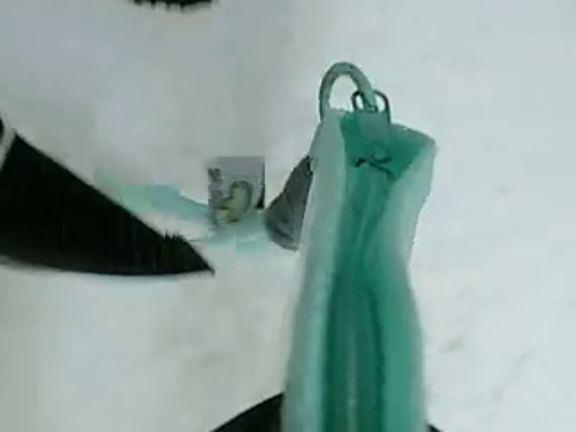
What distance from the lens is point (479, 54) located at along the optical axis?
0.38 metres

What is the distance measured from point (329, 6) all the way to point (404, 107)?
0.175 ft

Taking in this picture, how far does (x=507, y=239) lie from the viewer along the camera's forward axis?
0.37 m

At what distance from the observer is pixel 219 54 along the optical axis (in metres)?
0.34

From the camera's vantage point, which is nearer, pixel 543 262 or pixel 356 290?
pixel 356 290

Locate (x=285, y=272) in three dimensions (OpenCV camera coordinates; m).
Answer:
(-0.001, 0.023, 0.332)

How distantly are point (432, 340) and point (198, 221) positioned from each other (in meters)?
0.12

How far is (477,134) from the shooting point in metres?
0.37

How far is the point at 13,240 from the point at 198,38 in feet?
0.61

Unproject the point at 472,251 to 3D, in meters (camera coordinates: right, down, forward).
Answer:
(0.084, 0.016, 0.361)

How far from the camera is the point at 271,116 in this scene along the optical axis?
1.117 feet

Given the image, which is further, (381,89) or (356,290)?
(381,89)

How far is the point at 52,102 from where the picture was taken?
315 millimetres

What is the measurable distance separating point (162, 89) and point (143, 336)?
9.7 centimetres

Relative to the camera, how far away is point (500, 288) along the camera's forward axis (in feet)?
1.19

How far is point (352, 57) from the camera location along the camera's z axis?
1.166 ft
